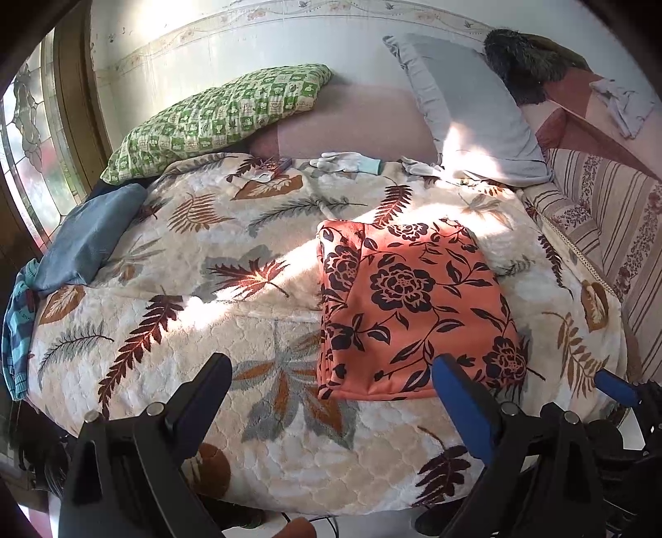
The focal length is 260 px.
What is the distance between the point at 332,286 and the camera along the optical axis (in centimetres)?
27.2

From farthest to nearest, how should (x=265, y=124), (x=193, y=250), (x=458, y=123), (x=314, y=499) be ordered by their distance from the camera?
(x=265, y=124) > (x=458, y=123) > (x=193, y=250) > (x=314, y=499)

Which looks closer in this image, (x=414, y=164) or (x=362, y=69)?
(x=414, y=164)

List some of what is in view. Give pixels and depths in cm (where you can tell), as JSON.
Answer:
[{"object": "green checked pillow", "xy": [219, 121], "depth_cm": 49.4}, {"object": "grey pillow", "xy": [467, 107], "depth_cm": 45.7}, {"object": "striped cushion", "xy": [600, 216]}, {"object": "leaf-patterned blanket", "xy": [206, 314], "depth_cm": 29.9}, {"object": "blue cloth", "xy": [90, 236]}]

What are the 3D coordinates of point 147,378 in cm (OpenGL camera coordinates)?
(-21.7, -11.2, -22.9)

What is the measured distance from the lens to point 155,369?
239mm

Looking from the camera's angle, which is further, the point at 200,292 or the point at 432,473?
the point at 200,292

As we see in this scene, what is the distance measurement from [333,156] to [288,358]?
0.510 m

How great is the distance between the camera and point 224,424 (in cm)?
21.2

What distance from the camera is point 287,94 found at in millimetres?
487

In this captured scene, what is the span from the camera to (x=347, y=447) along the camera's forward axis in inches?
8.06

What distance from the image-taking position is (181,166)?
0.559m

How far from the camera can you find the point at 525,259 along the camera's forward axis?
0.380m

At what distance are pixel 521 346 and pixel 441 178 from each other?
0.457 metres

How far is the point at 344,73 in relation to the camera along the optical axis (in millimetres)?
675

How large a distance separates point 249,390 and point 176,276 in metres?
0.225

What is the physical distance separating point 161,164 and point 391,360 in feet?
2.405

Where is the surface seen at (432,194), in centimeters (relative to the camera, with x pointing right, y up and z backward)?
(23.2, 20.5, -52.0)
